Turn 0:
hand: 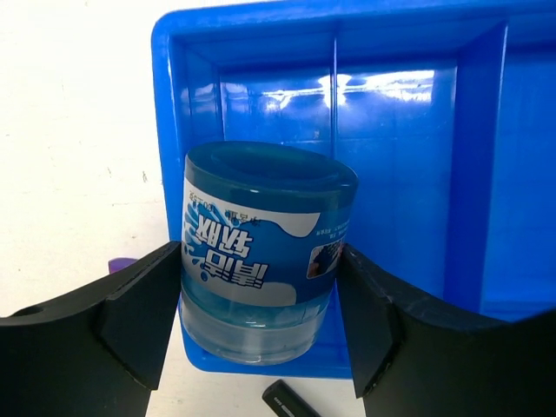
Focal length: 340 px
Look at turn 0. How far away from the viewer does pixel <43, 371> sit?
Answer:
60 mm.
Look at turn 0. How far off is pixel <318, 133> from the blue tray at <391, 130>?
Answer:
50 mm.
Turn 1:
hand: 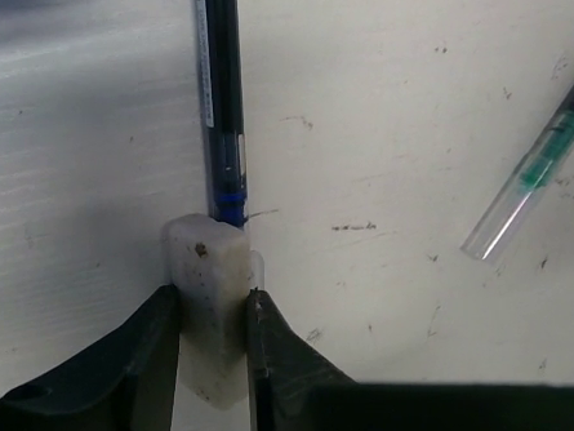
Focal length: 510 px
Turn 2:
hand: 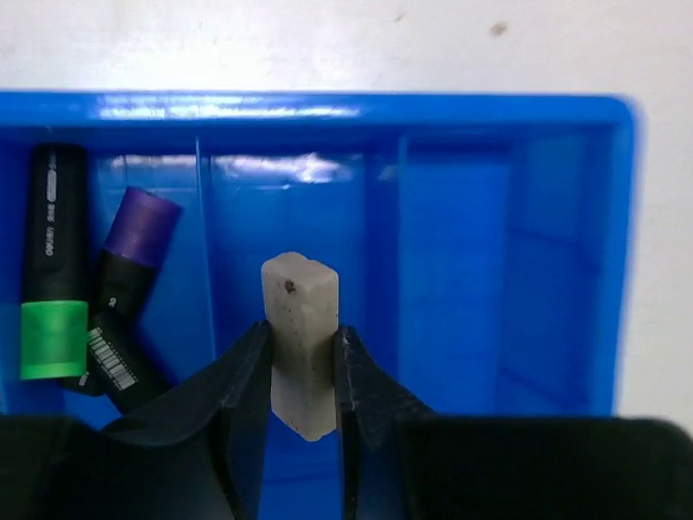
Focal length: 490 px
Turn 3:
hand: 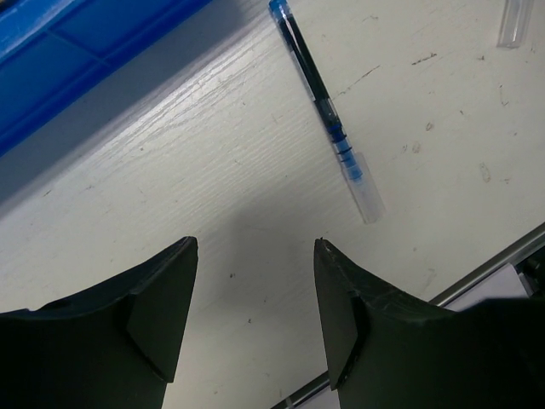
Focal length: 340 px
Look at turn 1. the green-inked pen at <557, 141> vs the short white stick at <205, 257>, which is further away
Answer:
The green-inked pen.
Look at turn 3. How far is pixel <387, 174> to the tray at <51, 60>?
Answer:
187 mm.
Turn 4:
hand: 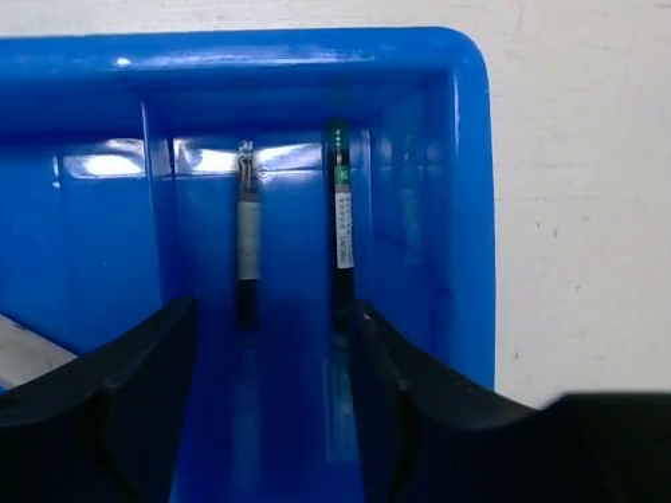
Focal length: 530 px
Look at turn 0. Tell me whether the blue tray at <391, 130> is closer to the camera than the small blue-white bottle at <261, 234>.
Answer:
No.
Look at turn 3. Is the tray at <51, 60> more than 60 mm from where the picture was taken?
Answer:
Yes.
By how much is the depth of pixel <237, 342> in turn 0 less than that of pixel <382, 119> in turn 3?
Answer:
84 mm.
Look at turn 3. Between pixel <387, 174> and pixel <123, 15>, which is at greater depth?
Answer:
Pixel <387, 174>.
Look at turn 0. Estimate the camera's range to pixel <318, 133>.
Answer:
241 mm.
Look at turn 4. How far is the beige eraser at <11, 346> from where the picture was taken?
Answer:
185 mm.
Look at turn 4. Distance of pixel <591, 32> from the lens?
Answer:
234 mm.
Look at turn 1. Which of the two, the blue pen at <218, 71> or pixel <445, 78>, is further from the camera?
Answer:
Pixel <445, 78>.
